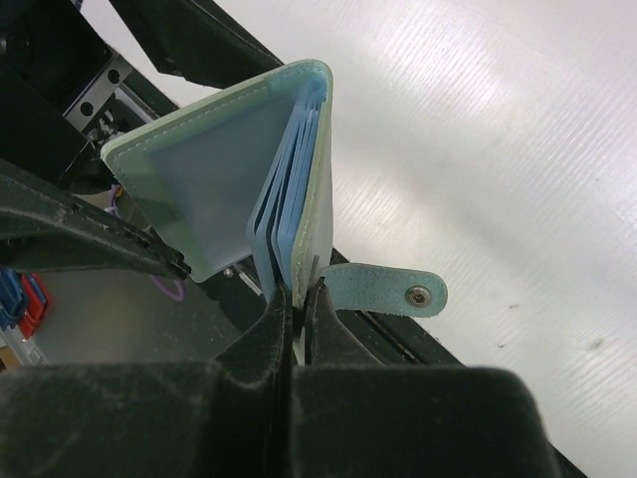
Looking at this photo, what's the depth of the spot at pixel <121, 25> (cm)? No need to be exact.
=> 50 cm
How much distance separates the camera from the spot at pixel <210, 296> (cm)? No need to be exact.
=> 48 cm
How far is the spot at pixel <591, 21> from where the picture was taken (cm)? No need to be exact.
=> 27 cm
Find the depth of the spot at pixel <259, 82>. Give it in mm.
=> 131 mm
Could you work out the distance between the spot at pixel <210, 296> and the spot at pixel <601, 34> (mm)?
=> 444 mm
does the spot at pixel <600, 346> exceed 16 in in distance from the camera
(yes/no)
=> No
